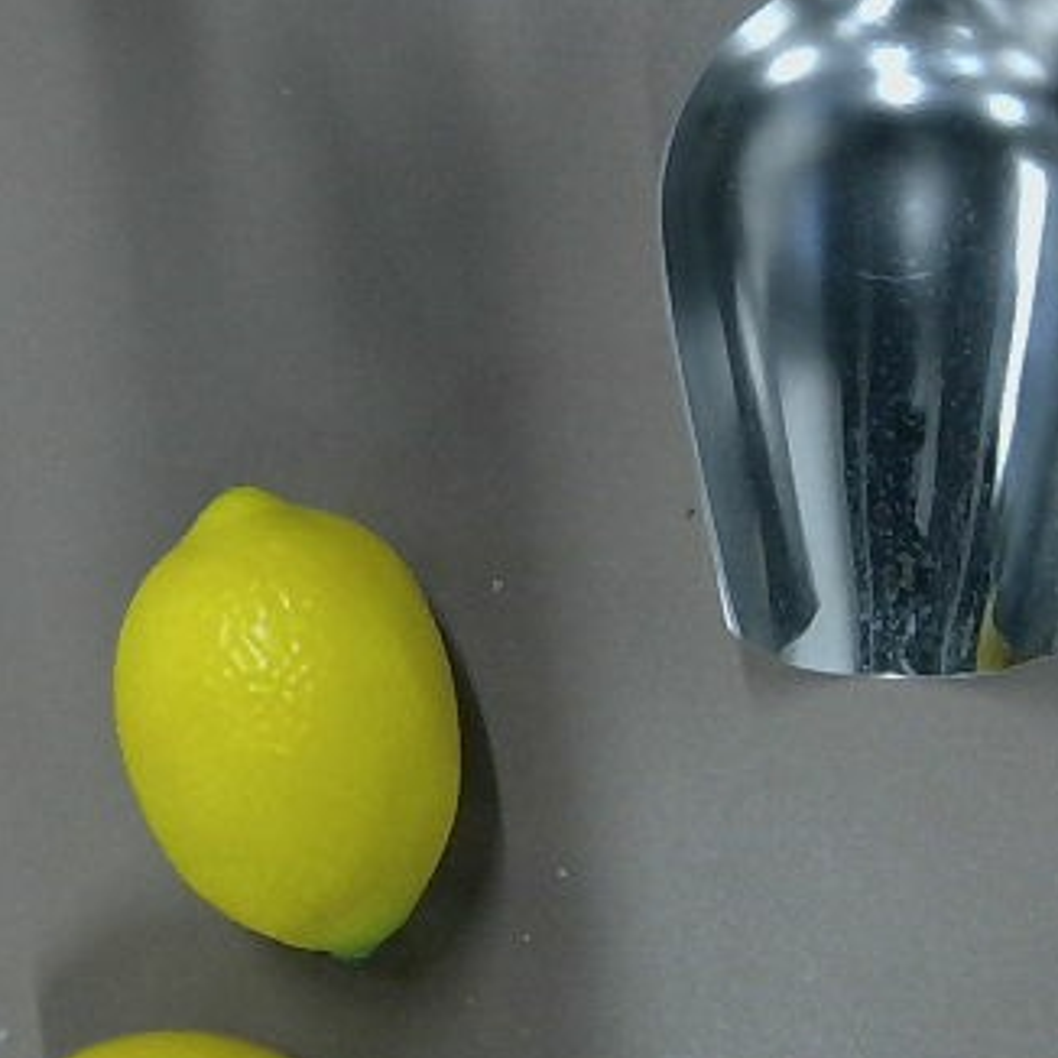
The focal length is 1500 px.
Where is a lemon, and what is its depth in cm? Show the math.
Location: (283, 718)
Edges: (227, 916), (352, 524)
Apparent size = √((352 − 227)² + (916 − 524)²) = 411 px
True size ≈ 7.7 cm
Distance = focal length × true size ÷ apparent size = 1500 × 7.7 ÷ 411 = 28.1 cm
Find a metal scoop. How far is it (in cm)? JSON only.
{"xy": [920, 322], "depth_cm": 28.9}
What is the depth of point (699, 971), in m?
0.327
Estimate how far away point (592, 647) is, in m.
0.330
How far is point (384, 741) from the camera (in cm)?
28.0
